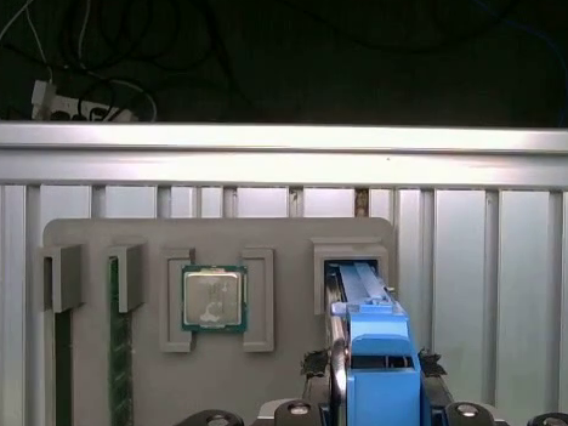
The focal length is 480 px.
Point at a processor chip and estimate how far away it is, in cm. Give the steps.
Pixel: (213, 289)
Edge pixels: (213, 266), (213, 329)
Apparent span = 329 − 266 = 63 px
Actual span ≈ 3.6 cm
Distance from the camera = focal length × actual span / apparent span = 480 × 3.6 / 63 = 27.4 cm
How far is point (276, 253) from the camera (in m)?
0.281
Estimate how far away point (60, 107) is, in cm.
108.0
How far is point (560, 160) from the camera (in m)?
0.293
